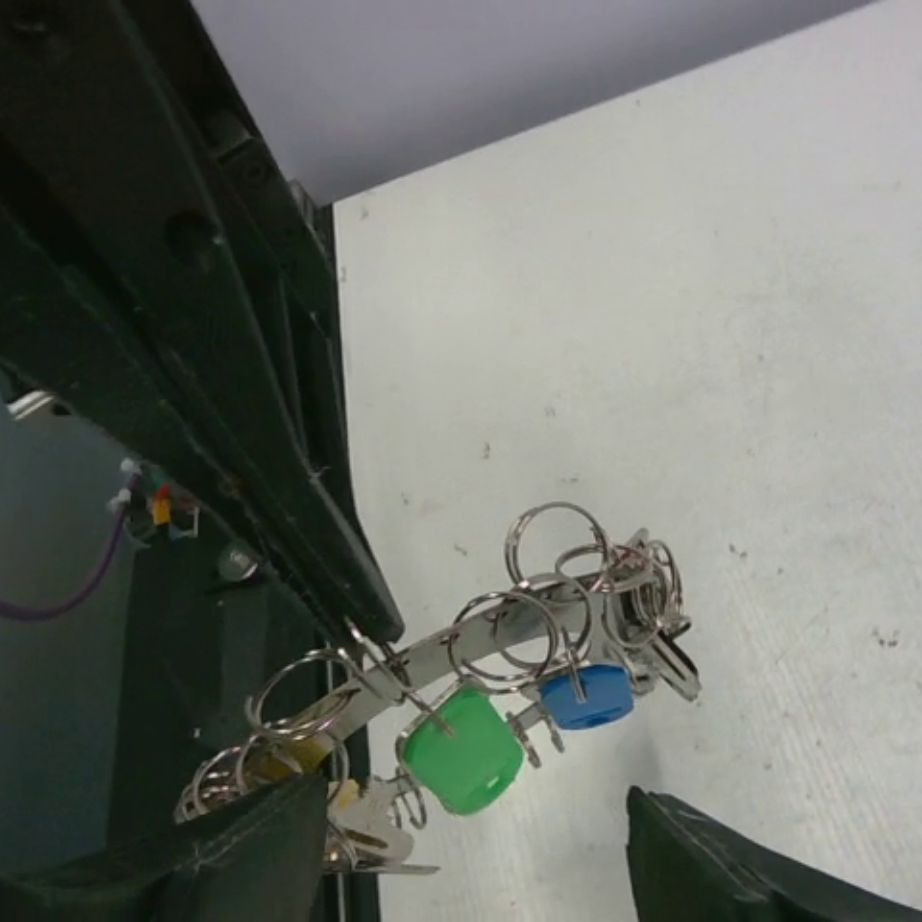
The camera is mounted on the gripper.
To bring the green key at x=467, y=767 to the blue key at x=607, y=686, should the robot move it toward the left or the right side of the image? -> right
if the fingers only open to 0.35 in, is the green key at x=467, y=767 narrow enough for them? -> no
